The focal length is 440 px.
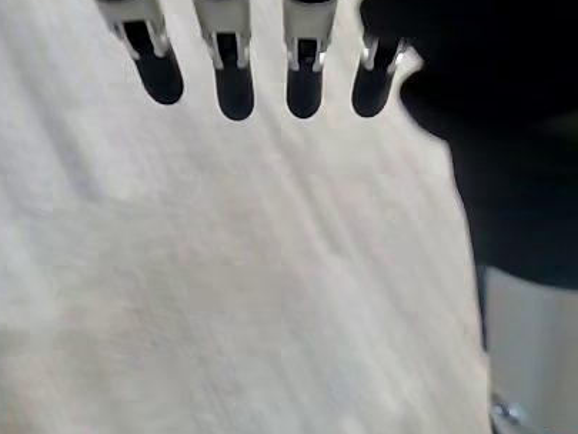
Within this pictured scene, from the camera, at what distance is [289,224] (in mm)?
687

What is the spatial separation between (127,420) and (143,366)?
0.055 metres

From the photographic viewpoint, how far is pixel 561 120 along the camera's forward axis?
6.2cm

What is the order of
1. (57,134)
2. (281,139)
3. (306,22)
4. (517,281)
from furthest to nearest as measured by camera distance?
(281,139)
(57,134)
(306,22)
(517,281)

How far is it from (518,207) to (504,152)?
0.035 feet

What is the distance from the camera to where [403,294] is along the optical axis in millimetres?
800

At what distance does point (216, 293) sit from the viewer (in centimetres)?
55.4

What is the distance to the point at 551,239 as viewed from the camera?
0.074 m

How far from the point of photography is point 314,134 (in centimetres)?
81.4

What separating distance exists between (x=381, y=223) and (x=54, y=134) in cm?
55.1

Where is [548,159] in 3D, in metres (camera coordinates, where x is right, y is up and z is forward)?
(0.037, 0.008, 0.066)

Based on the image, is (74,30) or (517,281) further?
(74,30)

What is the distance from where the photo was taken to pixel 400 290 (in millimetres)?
798

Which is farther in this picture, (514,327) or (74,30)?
(74,30)

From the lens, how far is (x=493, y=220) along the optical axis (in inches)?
3.11

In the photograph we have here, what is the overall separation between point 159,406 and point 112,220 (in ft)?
0.685

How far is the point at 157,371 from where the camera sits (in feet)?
1.507

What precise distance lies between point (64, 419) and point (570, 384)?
41.8 centimetres

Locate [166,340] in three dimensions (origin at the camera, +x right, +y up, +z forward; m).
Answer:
(-0.136, -0.137, 0.482)

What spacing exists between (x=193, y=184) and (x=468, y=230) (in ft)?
1.776

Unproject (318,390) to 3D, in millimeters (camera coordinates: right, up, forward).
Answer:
(41, -242, 599)

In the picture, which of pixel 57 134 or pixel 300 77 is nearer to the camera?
pixel 300 77

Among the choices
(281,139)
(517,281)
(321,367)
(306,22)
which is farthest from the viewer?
(281,139)
